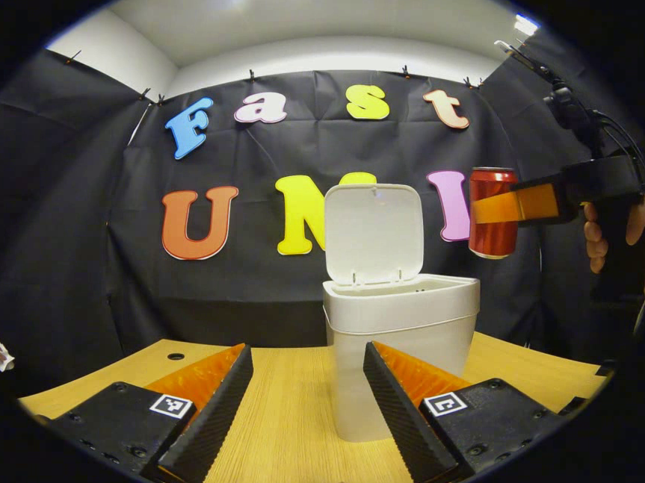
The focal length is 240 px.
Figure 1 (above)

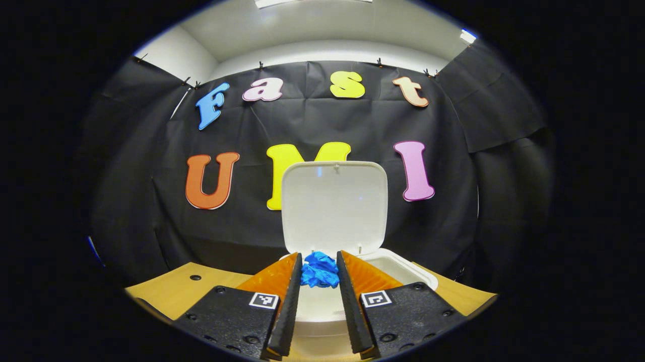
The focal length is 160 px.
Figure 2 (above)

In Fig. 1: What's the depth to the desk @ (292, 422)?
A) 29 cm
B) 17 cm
A) 29 cm

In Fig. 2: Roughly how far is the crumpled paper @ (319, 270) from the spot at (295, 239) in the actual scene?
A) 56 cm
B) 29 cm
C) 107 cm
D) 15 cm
D) 15 cm

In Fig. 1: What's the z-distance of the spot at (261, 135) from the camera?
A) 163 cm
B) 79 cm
B) 79 cm

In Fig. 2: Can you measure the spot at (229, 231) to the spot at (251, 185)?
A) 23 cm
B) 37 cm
A) 23 cm

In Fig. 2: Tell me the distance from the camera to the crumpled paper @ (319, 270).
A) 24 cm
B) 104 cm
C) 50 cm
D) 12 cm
D) 12 cm

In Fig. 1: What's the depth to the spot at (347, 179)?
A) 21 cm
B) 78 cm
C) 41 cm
B) 78 cm

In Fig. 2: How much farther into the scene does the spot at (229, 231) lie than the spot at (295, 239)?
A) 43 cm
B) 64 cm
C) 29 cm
C) 29 cm

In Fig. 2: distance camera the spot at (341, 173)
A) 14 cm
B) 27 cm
B) 27 cm

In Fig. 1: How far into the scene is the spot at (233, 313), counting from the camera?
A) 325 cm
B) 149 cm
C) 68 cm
C) 68 cm

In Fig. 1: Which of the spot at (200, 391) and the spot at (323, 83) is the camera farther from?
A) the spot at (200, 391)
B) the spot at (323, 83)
B) the spot at (323, 83)

